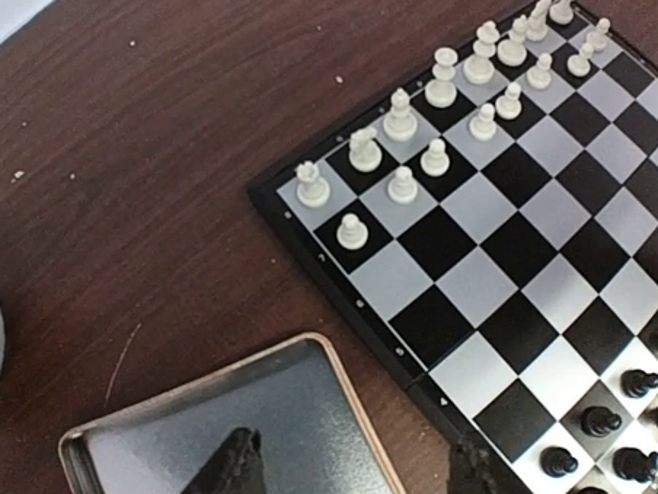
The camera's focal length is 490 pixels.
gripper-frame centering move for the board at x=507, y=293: 7.8 centimeters to the right; 5.7 centimeters down
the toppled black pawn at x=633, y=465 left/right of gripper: right
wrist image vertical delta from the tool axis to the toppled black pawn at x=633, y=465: 10.7 centimeters down
